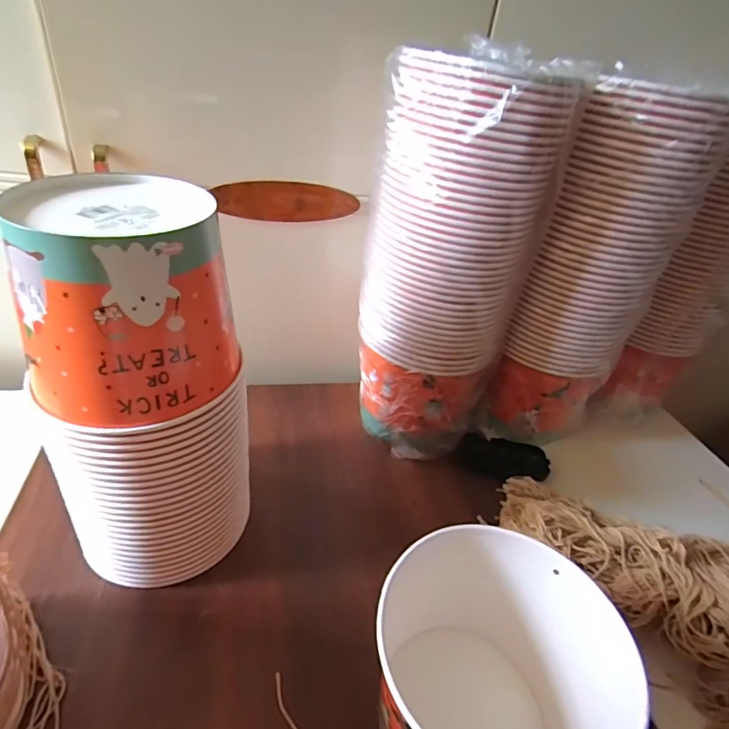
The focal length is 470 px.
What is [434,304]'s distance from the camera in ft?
1.60

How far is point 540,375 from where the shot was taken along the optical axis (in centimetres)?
58.3

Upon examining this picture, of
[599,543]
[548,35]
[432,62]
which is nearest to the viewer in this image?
[432,62]

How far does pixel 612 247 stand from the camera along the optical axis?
18.73 inches

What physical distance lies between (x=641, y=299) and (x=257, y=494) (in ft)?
1.58

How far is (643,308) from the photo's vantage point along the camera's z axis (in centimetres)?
53.4

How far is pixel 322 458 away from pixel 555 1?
1.22 meters

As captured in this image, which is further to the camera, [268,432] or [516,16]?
[516,16]

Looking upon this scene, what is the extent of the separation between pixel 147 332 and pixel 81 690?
0.29 metres

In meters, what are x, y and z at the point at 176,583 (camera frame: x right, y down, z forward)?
(-0.173, 0.201, 0.426)

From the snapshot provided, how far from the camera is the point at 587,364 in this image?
55.8cm

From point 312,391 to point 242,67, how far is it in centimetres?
45.3

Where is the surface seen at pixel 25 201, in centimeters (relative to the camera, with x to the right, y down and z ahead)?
(-22.3, -10.7, 30.7)

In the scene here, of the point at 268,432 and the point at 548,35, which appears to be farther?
the point at 548,35

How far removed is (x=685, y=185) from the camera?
16.84 inches

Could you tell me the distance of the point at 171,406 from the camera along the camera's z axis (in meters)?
0.33

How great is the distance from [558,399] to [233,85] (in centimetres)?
60.7

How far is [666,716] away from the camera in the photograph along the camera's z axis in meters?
0.39

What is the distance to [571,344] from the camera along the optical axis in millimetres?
543

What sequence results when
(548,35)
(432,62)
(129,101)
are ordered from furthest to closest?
(548,35), (129,101), (432,62)

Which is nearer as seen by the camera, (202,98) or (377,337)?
(377,337)

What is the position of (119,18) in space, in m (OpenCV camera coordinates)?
(-0.295, -0.415, 0.564)

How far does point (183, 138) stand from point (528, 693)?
74.9 centimetres
